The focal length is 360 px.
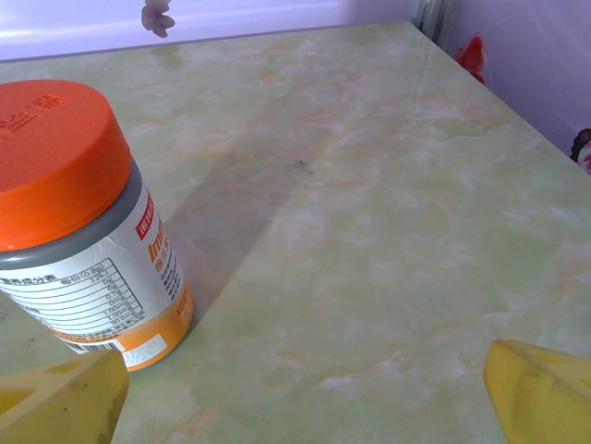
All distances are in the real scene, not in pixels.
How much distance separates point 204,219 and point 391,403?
0.139 m

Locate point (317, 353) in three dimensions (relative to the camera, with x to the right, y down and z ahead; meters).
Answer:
(0.009, 0.059, 0.163)

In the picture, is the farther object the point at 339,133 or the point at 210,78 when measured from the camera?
the point at 210,78

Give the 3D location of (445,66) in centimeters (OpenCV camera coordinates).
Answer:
(14.1, -15.0, 34.2)

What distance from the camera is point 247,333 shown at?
0.169 m

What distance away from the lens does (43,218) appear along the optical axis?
3.41 inches

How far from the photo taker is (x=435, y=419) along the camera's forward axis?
145mm

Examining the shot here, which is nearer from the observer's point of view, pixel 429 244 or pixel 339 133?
pixel 429 244

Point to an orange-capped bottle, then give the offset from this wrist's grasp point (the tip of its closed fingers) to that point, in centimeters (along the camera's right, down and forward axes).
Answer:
(74,213), offset (-5.9, -3.9, -0.2)

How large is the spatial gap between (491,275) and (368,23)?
1.163ft

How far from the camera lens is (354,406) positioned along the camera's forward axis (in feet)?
0.487

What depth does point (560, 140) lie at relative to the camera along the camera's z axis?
31.3 centimetres

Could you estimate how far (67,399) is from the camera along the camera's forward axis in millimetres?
73

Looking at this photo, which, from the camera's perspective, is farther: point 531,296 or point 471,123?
point 471,123

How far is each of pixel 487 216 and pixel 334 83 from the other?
0.584ft

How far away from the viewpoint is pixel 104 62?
34.3 cm

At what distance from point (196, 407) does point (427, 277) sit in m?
0.127

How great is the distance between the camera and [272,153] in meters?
0.255
